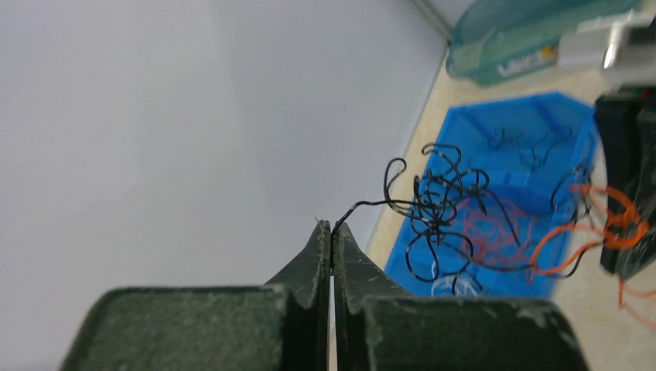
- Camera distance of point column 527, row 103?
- 55.0 centimetres
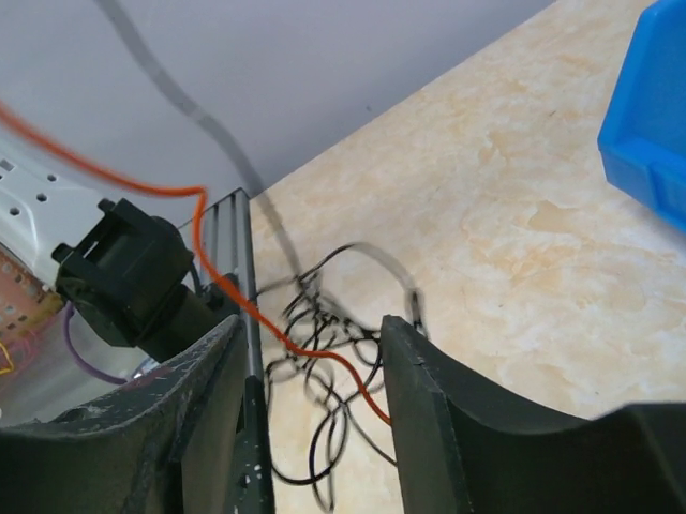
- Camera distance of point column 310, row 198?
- 53.7 centimetres
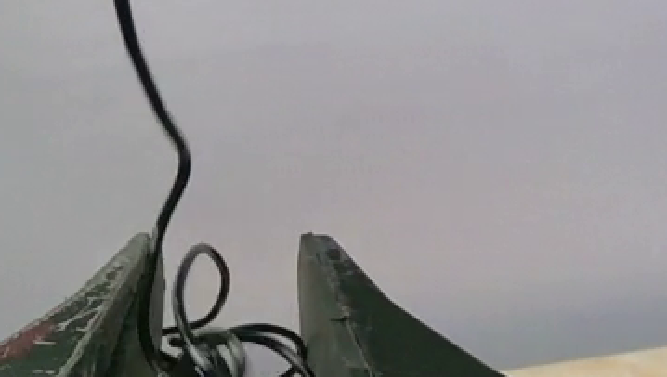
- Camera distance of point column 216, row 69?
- 66.0 centimetres
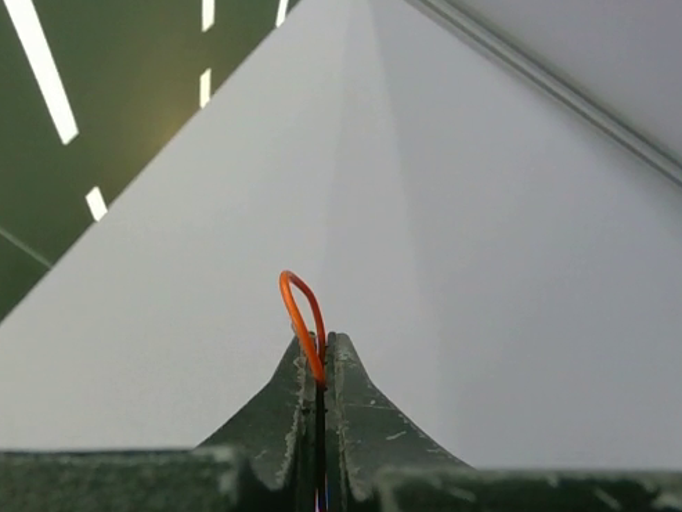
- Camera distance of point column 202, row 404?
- 68.7 centimetres
